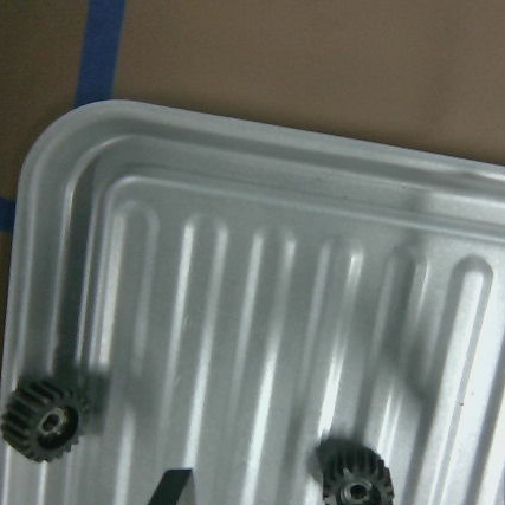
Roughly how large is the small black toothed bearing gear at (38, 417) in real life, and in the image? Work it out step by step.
Real size ≈ 2.2 cm
Opposite edges: (6, 406), (81, 433)
Size in the image = √((81 − 6)² + (433 − 406)²) = 80 px
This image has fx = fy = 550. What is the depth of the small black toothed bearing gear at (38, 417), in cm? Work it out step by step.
Distance from the camera = focal length × real size / size in the image = 550 × 2.2 / 80 = 15.1 cm
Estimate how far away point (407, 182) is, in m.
0.162
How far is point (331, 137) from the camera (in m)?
0.154
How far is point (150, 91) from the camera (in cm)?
15.9
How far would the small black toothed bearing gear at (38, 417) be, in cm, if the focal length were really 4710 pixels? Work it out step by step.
Distance from the camera = focal length × real size / size in the image = 4710 × 2.2 / 80 = 129.5 cm
